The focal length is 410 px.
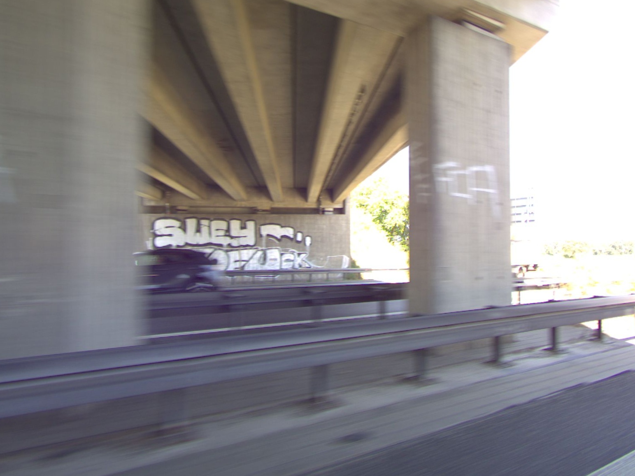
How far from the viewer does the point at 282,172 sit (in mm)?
24503

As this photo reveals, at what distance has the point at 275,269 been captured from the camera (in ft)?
46.4

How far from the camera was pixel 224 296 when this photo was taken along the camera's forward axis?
579 centimetres

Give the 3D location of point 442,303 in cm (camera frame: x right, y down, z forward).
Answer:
(167, 84, 550)

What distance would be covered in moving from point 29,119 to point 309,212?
28.3 meters

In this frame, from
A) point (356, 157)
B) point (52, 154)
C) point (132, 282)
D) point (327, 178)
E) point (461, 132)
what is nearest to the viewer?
point (52, 154)

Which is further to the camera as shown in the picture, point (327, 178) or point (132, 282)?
point (327, 178)

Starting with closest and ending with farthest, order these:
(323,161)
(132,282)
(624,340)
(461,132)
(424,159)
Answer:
(132,282), (424,159), (461,132), (624,340), (323,161)

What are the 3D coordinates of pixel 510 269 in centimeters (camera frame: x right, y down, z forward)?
(295, 46, 633)

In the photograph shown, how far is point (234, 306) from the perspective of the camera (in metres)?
5.49

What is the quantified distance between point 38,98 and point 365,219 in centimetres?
3844

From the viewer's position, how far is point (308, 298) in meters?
6.39

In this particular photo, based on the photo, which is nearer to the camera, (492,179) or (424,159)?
(424,159)

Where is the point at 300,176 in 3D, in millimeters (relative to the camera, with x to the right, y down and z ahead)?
(-1128, -3838, 26248)

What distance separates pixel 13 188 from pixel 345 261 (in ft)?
94.7

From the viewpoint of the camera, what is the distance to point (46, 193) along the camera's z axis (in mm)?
3060

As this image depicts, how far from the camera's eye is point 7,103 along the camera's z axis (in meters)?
2.89

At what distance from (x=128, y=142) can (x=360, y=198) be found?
159 ft

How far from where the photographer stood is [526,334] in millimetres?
6548

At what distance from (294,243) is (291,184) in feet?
13.3

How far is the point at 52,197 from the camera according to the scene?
122 inches

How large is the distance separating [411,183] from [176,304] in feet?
11.5

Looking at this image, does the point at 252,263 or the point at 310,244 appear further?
the point at 310,244
